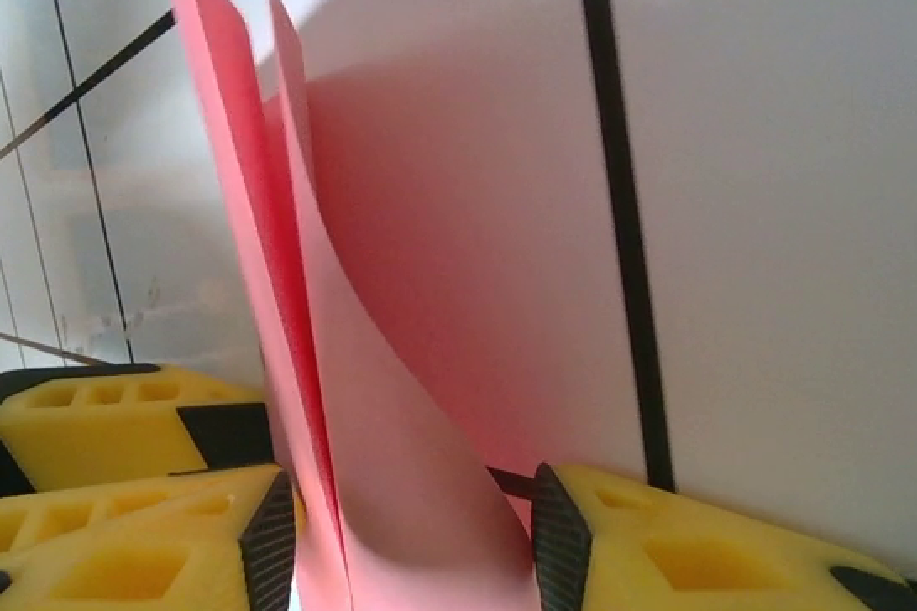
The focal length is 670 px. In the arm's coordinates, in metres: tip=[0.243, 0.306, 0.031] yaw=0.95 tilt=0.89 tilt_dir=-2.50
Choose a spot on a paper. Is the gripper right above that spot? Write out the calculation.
Paper: pixel (417, 548)
Spot straight below the gripper: (432, 492)
Error right in the picture ≈ -0.002 m
Error up in the picture ≈ -0.009 m
Picture right, in the arm's axes = (cos(yaw), sin(yaw)) = (cos(0.95), sin(0.95)) = (0.582, 0.813)
Picture up, in the arm's axes = (-sin(yaw), cos(yaw)) = (-0.813, 0.582)
Move = error right * picture right + error up * picture up = -0.002 * (0.582, 0.813) + (-0.009) * (-0.813, 0.582) = (0.006, -0.007) m
New position = tip + move = (0.243, 0.306) + (0.006, -0.007) = (0.249, 0.299) m
Distance to move = sqrt(0.006^2 + (-0.007)^2) = 0.009 m
Lined up (within 0.02 m)? 0.009 < 0.02, so yes
